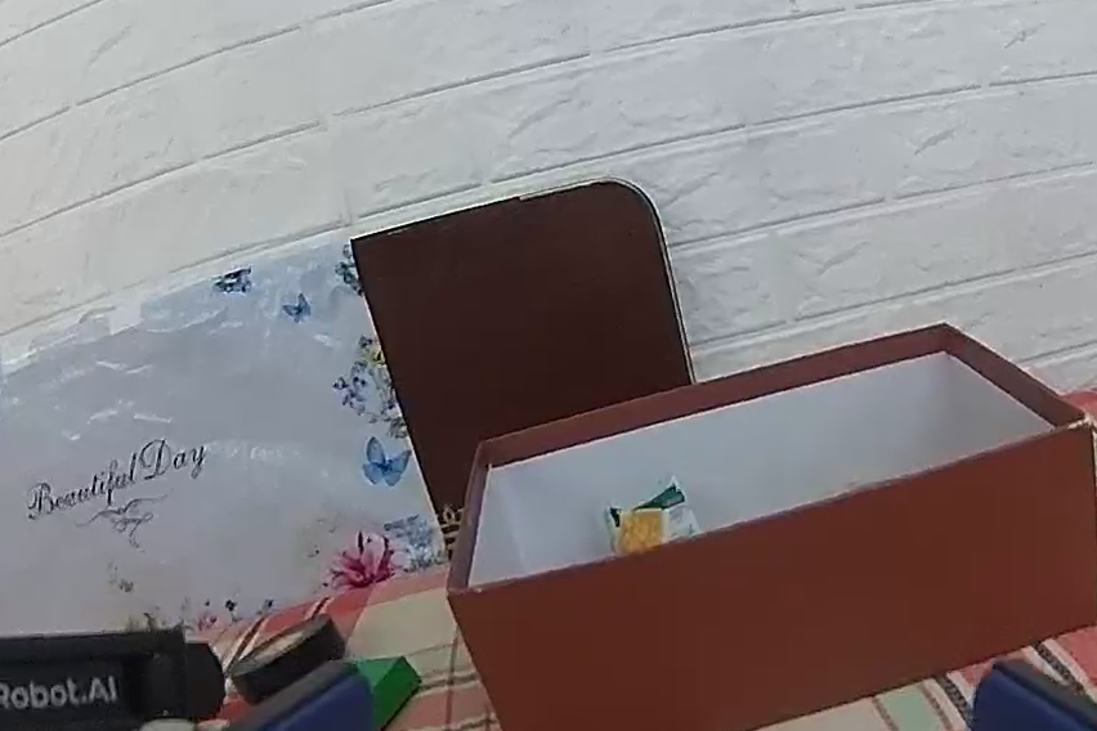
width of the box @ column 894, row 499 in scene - 26 cm
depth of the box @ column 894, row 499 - 36 cm
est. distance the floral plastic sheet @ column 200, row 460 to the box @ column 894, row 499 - 48 cm
